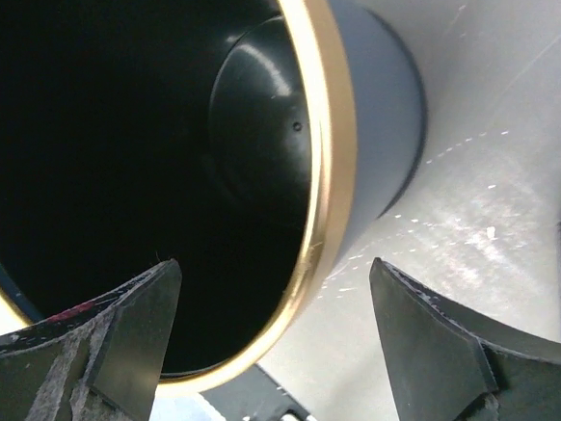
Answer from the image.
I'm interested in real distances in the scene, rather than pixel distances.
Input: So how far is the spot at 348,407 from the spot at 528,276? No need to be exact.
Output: 25 cm
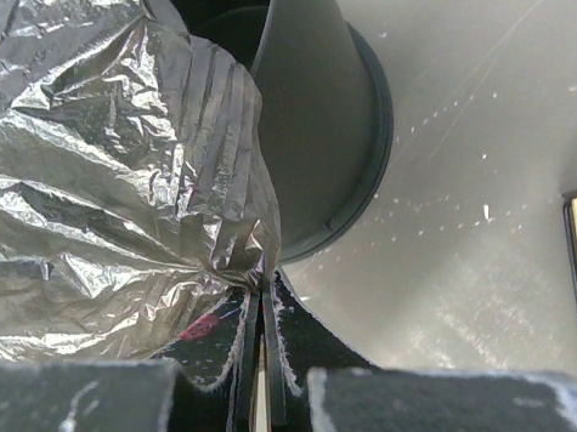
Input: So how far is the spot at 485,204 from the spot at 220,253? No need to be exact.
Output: 29 cm
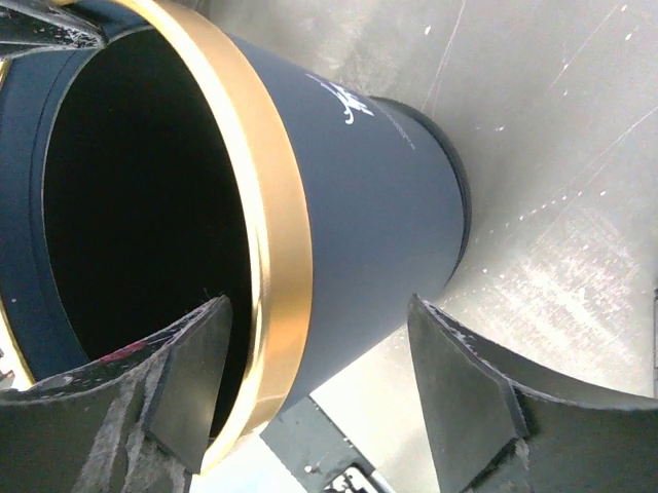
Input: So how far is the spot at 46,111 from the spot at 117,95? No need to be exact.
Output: 4 cm
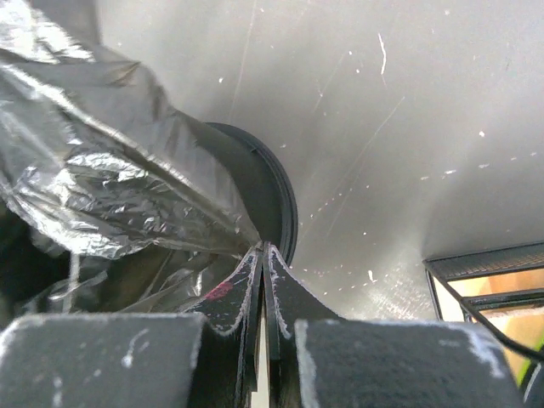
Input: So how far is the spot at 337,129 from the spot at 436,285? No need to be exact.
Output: 18 cm
